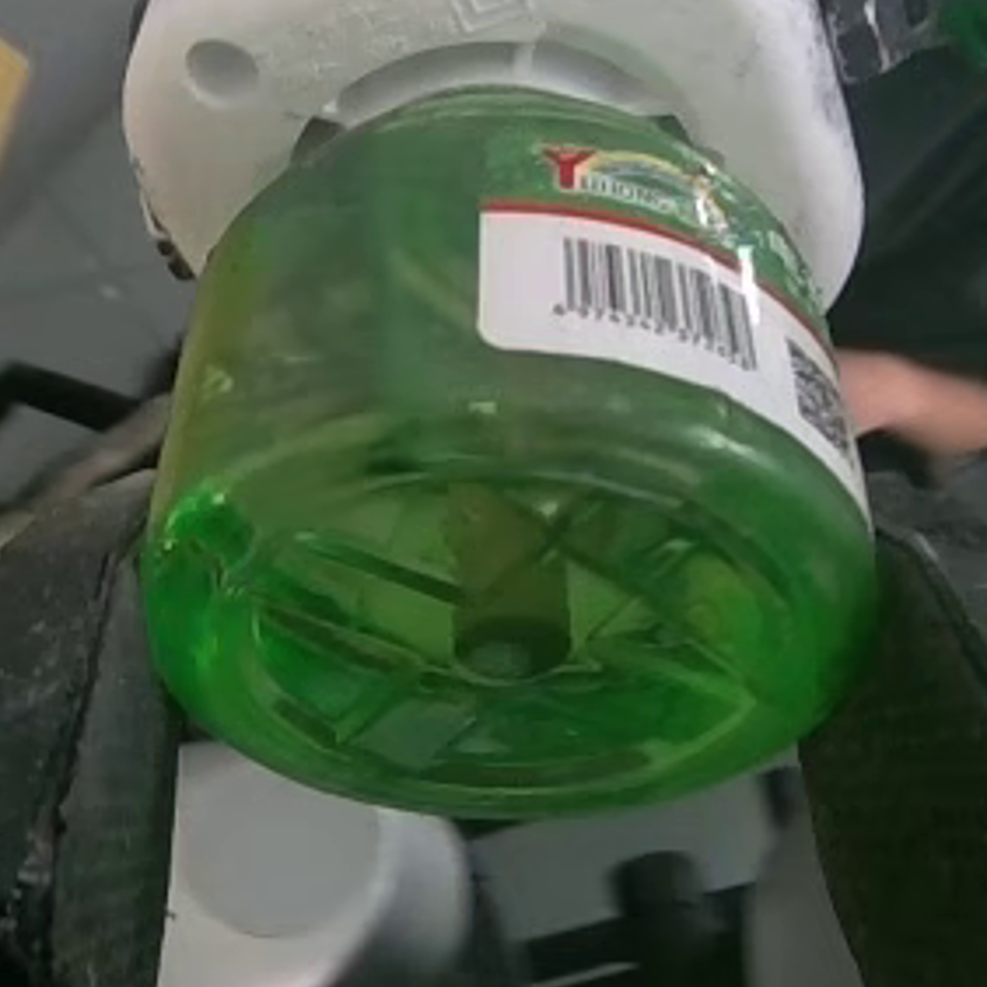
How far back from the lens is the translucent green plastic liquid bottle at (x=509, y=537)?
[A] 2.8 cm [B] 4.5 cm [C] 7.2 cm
C
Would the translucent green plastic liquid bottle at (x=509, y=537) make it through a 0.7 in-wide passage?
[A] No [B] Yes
A
